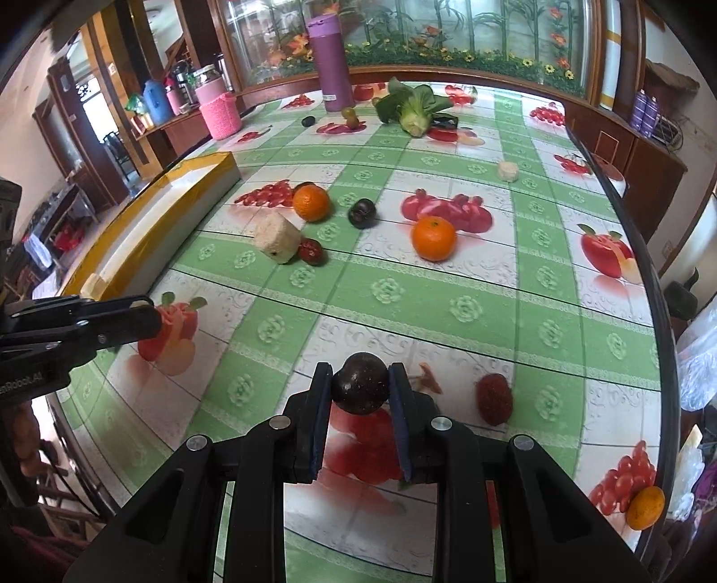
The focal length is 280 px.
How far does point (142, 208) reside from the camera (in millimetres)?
337

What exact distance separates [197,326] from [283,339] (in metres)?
0.082

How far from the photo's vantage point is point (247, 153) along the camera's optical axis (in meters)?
0.390

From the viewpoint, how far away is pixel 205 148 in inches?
18.85

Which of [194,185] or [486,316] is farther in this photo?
[194,185]

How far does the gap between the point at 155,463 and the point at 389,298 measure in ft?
0.711

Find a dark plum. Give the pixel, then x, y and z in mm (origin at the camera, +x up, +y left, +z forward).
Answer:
(360, 383), at (-34, -2, 110)

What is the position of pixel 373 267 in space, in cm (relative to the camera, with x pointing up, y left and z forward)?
(2.4, -1.4, 20.9)

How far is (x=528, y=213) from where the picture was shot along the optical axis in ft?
0.738

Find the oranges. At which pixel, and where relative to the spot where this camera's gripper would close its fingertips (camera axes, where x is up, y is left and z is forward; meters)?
(434, 237), offset (0.080, -0.054, 0.059)

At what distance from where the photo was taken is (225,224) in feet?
0.902

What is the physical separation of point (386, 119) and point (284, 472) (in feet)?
1.522

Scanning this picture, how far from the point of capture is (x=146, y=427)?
0.151 m

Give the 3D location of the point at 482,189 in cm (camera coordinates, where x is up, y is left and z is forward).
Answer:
(11.6, -13.3, 25.2)

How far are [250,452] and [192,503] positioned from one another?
0.024 meters

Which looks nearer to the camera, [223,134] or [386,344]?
[386,344]

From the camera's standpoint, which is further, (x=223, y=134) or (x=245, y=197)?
(x=223, y=134)

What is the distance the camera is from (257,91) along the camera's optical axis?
1.094 metres

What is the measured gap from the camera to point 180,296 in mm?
222
